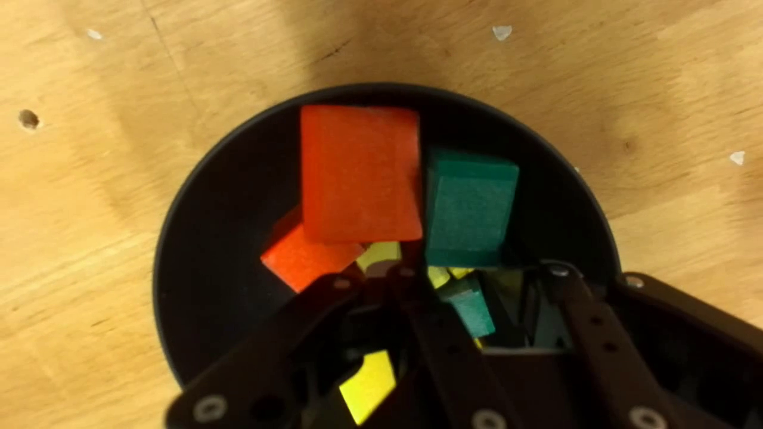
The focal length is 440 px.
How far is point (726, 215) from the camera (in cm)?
20.9
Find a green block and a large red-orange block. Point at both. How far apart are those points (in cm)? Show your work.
Green block: at (471, 208), depth ≈ 15.2 cm
Large red-orange block: at (360, 173), depth ≈ 15.3 cm
Gap across the image ≈ 4.0 cm
Depth gap = 15.3 - 15.2 = 0.1 cm
Total distance = sqrt(gap across the image^2 + depth gap^2) = sqrt(4.0^2 + 0.1^2) = 4.0 cm
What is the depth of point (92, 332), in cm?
24.8
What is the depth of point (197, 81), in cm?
20.3
